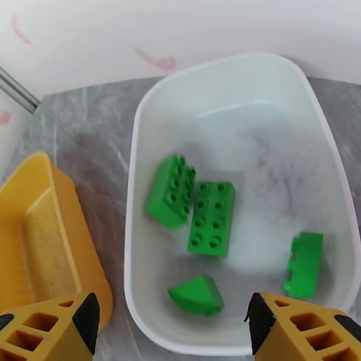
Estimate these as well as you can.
tool tip to the white dish at (337, 195), distance please
In mm, please.
Around 130 mm.
